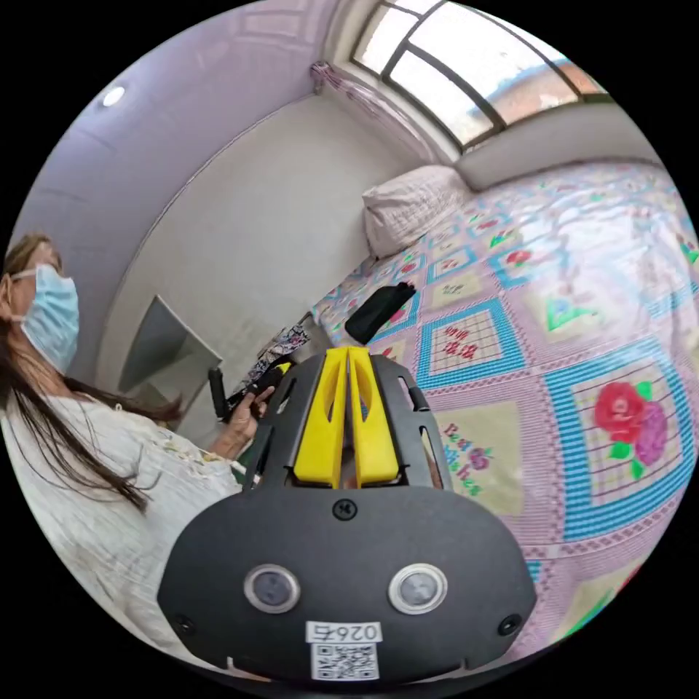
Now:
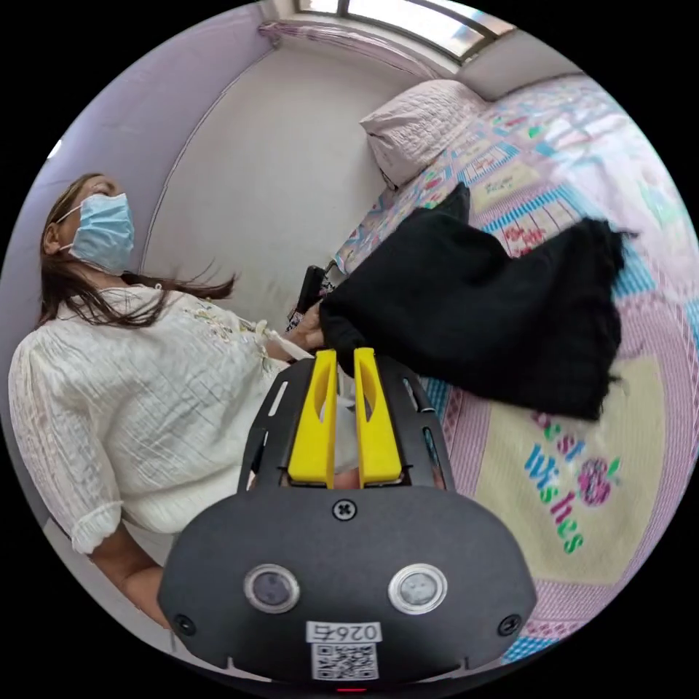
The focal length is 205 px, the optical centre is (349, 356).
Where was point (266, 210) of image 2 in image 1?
[260, 252]
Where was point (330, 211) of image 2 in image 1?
[316, 268]
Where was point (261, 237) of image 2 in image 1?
[248, 275]
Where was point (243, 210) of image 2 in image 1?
[239, 246]
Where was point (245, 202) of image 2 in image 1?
[243, 239]
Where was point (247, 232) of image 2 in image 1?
[237, 268]
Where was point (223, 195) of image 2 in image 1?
[224, 226]
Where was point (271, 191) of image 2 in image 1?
[268, 236]
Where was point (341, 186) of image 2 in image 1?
[330, 247]
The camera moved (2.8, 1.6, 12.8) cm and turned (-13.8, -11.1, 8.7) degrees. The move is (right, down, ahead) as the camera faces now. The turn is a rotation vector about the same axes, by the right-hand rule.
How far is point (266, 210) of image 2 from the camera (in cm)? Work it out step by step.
Match in image 1: (260, 252)
Lens distortion: too large to triangulate
Depth: about 146.2 cm
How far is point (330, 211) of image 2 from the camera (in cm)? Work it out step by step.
Match in image 1: (316, 268)
Lens distortion: too large to triangulate
Depth: about 153.6 cm
